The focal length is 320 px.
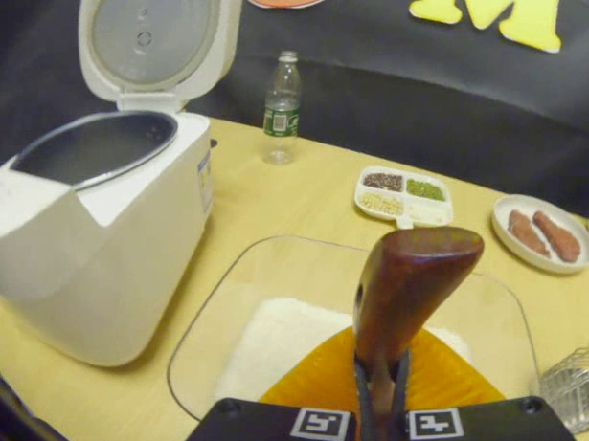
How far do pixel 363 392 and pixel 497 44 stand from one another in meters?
0.74

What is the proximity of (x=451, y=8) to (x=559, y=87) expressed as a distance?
32.7 cm

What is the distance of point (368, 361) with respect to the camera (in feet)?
0.34

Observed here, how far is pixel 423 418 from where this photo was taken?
6.1cm

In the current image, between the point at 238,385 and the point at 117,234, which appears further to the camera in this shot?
the point at 238,385

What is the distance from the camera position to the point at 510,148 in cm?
54.8

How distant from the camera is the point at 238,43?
26.71 inches

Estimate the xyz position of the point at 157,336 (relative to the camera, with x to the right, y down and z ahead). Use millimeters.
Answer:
(-143, 126, 262)

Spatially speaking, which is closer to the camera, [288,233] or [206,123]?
[206,123]

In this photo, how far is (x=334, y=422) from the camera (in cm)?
6.5

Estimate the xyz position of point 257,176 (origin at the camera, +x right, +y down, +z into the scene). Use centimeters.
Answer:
(-6.8, -8.6, 53.7)

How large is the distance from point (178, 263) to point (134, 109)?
0.22 meters

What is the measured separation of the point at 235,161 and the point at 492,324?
20.73 inches

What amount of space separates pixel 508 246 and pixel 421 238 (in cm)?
39.9

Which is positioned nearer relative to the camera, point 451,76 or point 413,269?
point 413,269

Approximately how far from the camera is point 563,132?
1.531ft

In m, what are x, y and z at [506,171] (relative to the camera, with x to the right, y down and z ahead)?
(0.479, -0.127, 0.577)

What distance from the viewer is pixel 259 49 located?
67.3 cm

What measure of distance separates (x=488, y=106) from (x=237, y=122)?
25.03 inches

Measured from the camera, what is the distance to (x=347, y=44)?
23.53 inches

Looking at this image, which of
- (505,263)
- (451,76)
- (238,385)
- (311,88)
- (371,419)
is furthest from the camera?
(311,88)

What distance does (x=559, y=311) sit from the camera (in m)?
0.26

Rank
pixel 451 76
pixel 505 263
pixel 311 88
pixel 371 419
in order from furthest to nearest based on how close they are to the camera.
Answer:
pixel 311 88 > pixel 451 76 > pixel 505 263 > pixel 371 419
